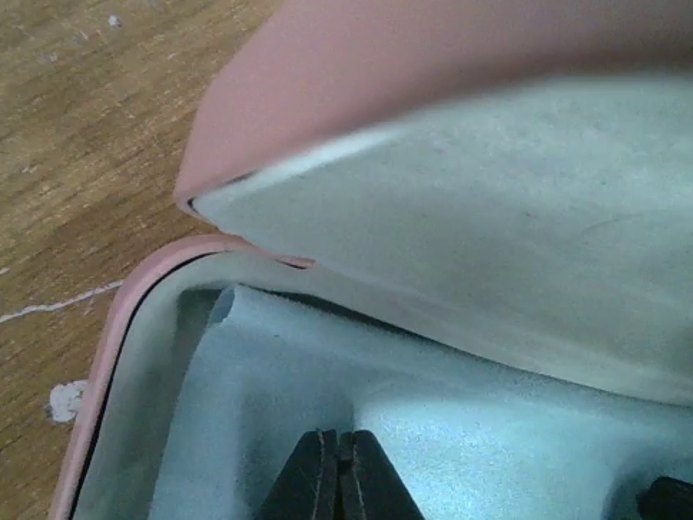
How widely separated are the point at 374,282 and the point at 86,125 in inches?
1.79

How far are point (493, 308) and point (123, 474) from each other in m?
0.06

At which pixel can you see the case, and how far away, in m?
[115,360], 0.069 m

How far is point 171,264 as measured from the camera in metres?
0.07

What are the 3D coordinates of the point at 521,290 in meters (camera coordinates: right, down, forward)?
(0.027, 0.005, 0.086)

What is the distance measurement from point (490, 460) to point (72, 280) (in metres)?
0.08

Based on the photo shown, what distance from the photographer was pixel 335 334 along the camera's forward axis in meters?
0.08

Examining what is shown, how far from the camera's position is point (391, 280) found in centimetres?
7.9

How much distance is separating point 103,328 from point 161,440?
0.02 m

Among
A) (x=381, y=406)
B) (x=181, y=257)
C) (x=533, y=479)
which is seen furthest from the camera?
(x=533, y=479)

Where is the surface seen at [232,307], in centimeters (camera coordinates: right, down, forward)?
(-1.5, 0.6, 7.4)

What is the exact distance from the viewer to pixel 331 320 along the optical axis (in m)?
0.08

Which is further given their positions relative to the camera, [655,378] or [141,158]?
[655,378]

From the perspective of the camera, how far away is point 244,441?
85 millimetres

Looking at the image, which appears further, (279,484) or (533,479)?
(533,479)

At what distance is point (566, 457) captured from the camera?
0.12m

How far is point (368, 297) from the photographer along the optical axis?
0.08m

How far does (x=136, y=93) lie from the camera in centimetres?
7.9

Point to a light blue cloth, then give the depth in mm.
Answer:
(308,388), 87 mm
